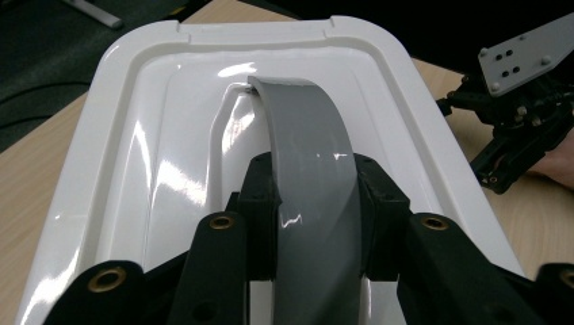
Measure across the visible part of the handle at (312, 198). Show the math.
Physical span ≈ 2.4 cm
Edges: (280, 202), (358, 194)
Span in the image = √((358 - 280)² + (202 - 194)²) = 78 px
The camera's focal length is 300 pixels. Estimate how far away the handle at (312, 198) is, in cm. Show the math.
Depth = focal length · physical span / span in the image = 300 · 2.4 / 78 = 9.2 cm
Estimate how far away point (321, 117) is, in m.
0.109
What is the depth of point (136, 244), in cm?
16.2
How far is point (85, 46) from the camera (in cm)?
151.1
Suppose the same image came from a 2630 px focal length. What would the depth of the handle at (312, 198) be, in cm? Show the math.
Depth = focal length · physical span / span in the image = 2630 · 2.4 / 78 = 80.9 cm
